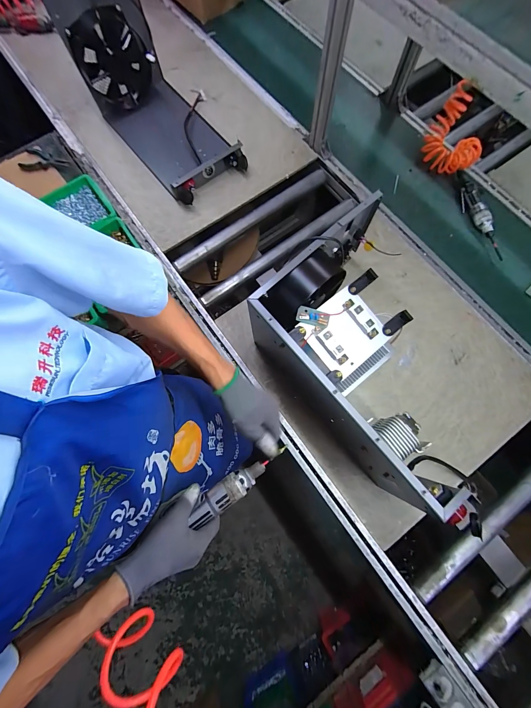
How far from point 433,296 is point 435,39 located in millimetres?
529

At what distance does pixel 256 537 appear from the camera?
4.257 feet

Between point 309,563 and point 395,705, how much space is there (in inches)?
19.42

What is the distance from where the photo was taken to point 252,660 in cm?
117.3

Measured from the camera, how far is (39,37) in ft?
3.293

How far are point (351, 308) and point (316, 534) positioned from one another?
1.135 metres

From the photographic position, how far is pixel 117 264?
27.6cm

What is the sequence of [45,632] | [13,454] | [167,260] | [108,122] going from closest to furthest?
[13,454] → [45,632] → [167,260] → [108,122]

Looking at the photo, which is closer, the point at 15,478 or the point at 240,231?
the point at 15,478

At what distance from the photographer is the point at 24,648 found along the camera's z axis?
0.310 m

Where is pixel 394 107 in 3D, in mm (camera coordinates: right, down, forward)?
(443, -845, 961)

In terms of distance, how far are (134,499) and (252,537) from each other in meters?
1.190

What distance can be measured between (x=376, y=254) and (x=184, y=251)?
57.3 cm

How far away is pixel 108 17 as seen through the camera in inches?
31.31

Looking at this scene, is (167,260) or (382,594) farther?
(382,594)

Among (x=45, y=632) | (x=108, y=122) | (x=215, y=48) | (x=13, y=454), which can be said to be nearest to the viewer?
(x=13, y=454)

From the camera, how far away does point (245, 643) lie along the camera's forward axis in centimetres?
119.8

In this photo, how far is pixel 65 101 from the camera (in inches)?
39.55

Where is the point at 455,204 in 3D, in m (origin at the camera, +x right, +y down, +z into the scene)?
(0.579, -0.456, 0.854)

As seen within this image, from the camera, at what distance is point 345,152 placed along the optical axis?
2.986 ft

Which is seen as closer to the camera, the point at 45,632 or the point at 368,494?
the point at 45,632

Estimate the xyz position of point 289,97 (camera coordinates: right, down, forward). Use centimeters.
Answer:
(8.8, -92.1, 100.7)

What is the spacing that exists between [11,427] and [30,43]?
159.4 cm
